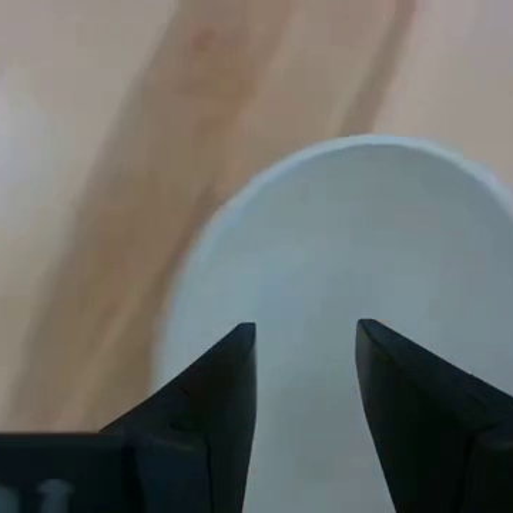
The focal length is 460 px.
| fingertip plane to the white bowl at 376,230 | 97 millimeters. |
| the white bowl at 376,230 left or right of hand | Right. |
